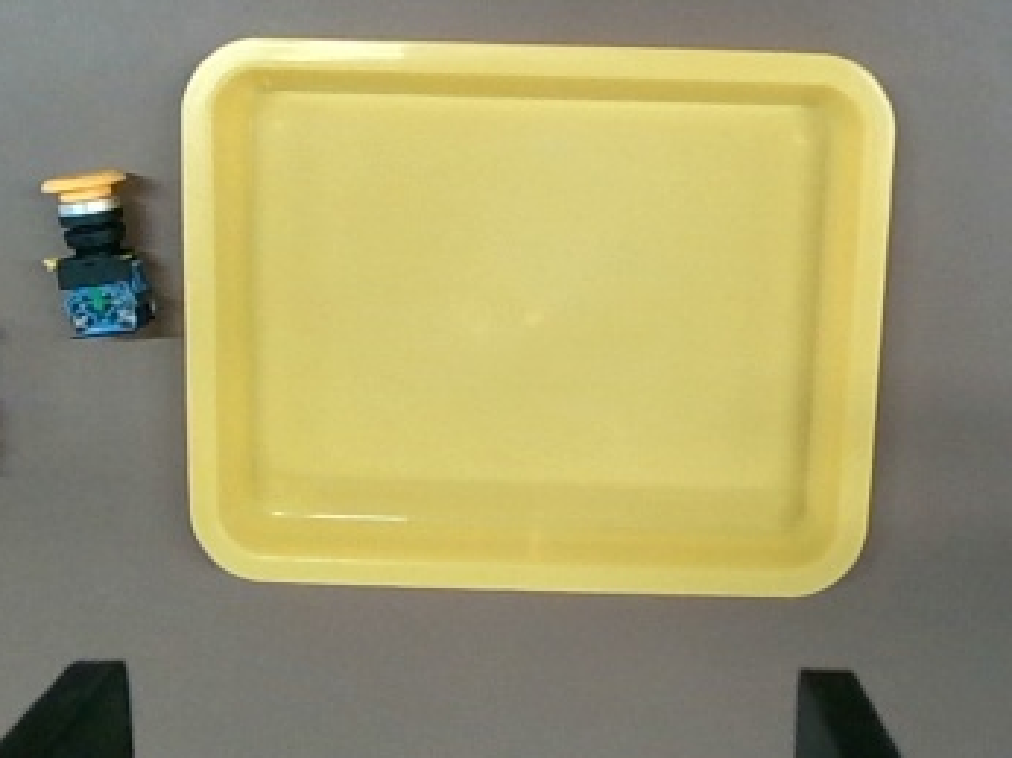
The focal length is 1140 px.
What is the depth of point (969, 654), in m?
0.592
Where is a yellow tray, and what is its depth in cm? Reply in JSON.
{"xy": [533, 308], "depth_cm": 56.9}
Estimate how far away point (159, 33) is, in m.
0.553
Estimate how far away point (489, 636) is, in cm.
59.4
